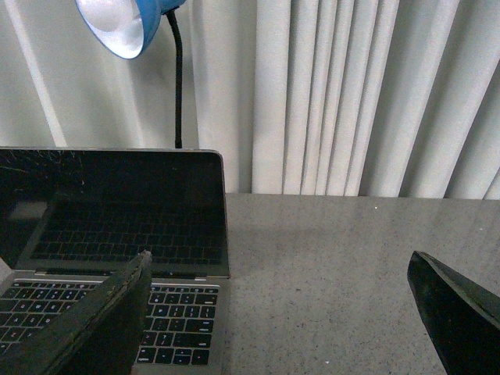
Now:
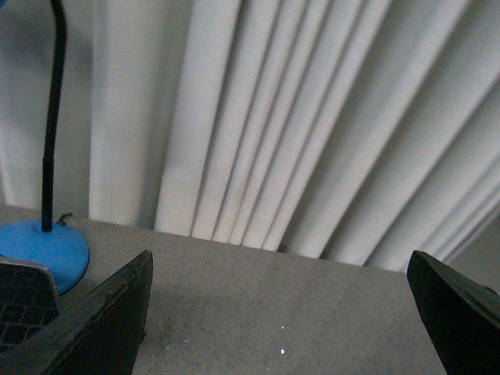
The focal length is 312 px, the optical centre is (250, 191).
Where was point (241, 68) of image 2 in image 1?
[300, 41]
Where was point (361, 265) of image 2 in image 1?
[441, 196]
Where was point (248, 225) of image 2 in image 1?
[328, 174]
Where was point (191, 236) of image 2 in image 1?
[283, 191]
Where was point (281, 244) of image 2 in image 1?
[361, 192]
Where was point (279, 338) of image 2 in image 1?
[374, 251]
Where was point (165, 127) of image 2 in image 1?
[249, 107]
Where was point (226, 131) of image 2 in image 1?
[297, 95]
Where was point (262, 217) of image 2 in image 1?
[339, 165]
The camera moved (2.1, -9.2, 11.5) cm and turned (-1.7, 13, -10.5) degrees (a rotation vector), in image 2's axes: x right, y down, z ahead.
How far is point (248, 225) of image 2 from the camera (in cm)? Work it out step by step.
Match in image 1: (328, 174)
Lens distortion: small
With the camera's turn undone = (328, 174) rotated by (1.7, -13, 10.5) degrees = (259, 173)
Parallax in y = 173 - 225 = -52 px
Pixels from centre = 173 - 191 = -18 px
Depth = (focal length * move down - pixels from centre * move ahead) / parallax = (312 * (-9.2) - (-18) * 11.5) / (-52) = (-2870.4 - (-207)) / (-52) = -2663.4 / (-52) = 51.2 cm
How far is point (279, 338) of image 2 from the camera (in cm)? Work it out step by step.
Match in image 1: (374, 251)
Lens distortion: small
With the camera's turn undone = (374, 251) rotated by (1.7, -13, 10.5) degrees = (286, 252)
Parallax in y = 252 - 338 = -86 px
Pixels from centre = 252 - 191 = 61 px
Depth = (focal length * move down - pixels from centre * move ahead) / parallax = (312 * (-9.2) - 61 * 11.5) / (-86) = (-2870.4 - 701.5) / (-86) = -3571.9 / (-86) = 41.5 cm
